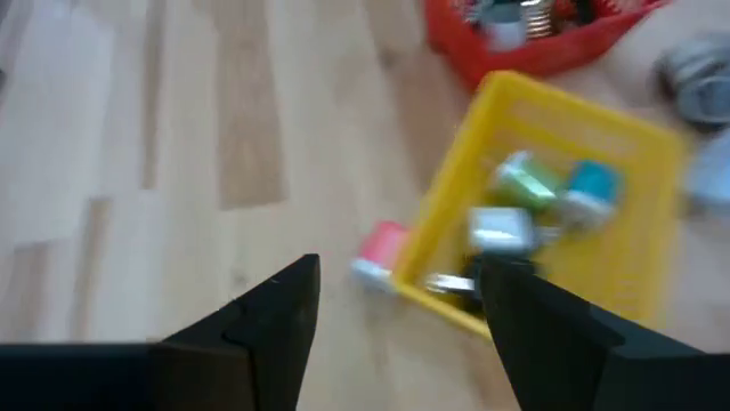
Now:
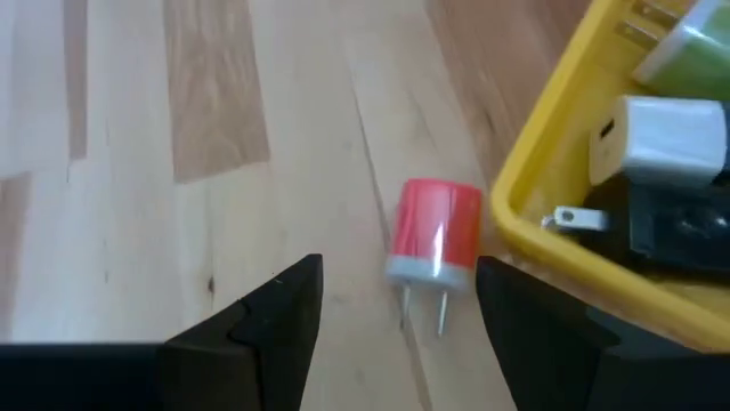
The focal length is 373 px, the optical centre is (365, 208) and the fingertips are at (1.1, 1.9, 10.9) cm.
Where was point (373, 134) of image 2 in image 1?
[358, 189]
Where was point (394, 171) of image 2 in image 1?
[369, 214]
